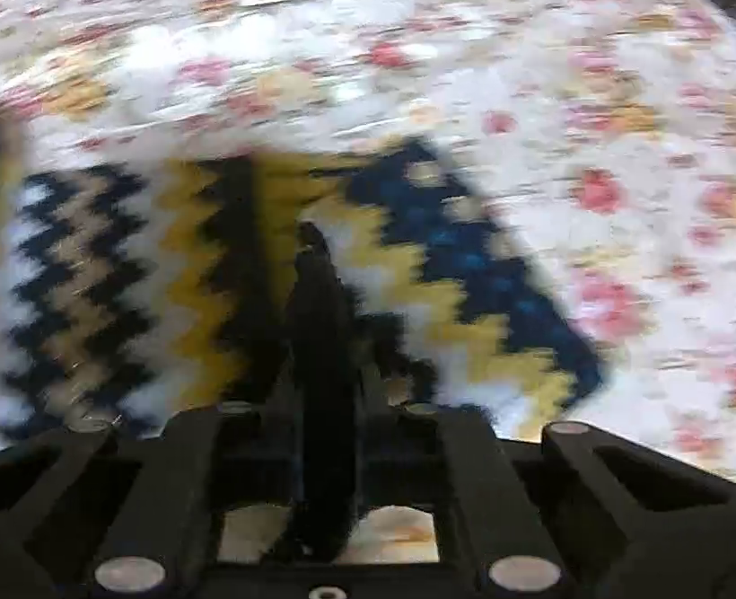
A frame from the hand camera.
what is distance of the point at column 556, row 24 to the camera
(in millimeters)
about 315 millimeters
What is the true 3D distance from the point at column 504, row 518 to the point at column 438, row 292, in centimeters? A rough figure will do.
about 13 centimeters
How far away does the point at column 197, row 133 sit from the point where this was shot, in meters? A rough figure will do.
about 0.24 meters
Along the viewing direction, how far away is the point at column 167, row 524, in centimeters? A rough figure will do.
about 7 centimeters
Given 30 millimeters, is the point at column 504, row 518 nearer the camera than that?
no
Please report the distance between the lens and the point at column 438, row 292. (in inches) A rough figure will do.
about 8 inches
